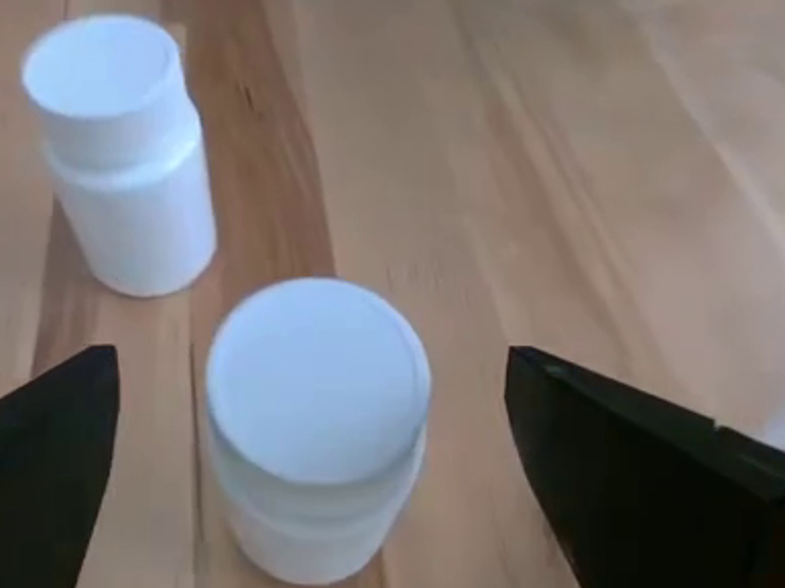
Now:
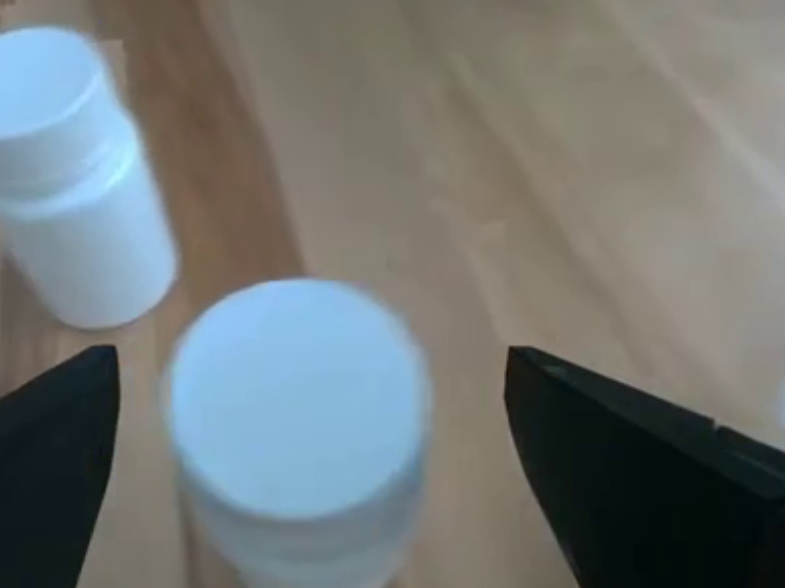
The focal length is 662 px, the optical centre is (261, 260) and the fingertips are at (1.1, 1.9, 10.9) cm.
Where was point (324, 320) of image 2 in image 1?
[345, 321]
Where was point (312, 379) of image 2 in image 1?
[334, 368]
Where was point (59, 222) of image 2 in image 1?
[120, 197]
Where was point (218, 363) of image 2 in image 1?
[253, 349]
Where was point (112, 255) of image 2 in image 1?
[162, 231]
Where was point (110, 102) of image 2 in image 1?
[181, 94]
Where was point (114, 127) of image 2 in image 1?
[182, 118]
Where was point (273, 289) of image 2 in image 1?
[305, 287]
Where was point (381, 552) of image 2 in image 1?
[377, 522]
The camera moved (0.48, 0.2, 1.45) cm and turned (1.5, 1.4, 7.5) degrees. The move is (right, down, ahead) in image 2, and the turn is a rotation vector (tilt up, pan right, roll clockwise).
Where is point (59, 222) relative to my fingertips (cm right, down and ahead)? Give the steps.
In image 1: (120, 197)
Lens distortion: small
Corrected for the turn = (120, 197) rotated by (-1.5, -1.4, -7.5) degrees = (97, 234)
Shift in x = 97 - 59 = 38 px
Pixels from centre = 97 - 261 = -164 px
Depth = (focal length * move right - pixels from centre * move ahead) / shift = (662 * 0.48 - (-164) * 1.45) / 38 = (317.76 - (-237.8)) / 38 = 555.56 / 38 = 14.6 cm
Right of the camera = (x - centre x) * depth / focal length = (59 - 261) * 14.6 / 662 = -4.5 cm
Down from the camera = (y - centre y) * depth / focal length = (222 - 260) * 14.6 / 662 = -0.8 cm
From the fingertips = (right, down, depth) - fingertips = (-4.5, -0.8, 14.6) - (1.1, 1.9, 10.9) = (-5.6, -2.7, 3.7) cm
Would the fingertips close on that exact spot? no
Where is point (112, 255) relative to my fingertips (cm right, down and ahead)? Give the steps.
In image 1: (162, 231)
Lens distortion: small
Corrected for the turn = (162, 231) rotated by (-1.5, -1.4, -7.5) degrees = (144, 262)
Shift in x = 144 - 112 = 32 px
Pixels from centre = 144 - 261 = -117 px
Depth = (focal length * move right - pixels from centre * move ahead) / shift = (662 * 0.48 - (-117) * 1.45) / 32 = (317.76 - (-169.65)) / 32 = 487.41 / 32 = 15.2 cm
Right of the camera = (x - centre x) * depth / focal length = (112 - 261) * 15.2 / 662 = -3.4 cm
Down from the camera = (y - centre y) * depth / focal length = (255 - 260) * 15.2 / 662 = -0.1 cm
From the fingertips = (right, down, depth) - fingertips = (-3.4, -0.1, 15.2) - (1.1, 1.9, 10.9) = (-4.5, -2.0, 4.3) cm
Would the fingertips close on that exact spot? no
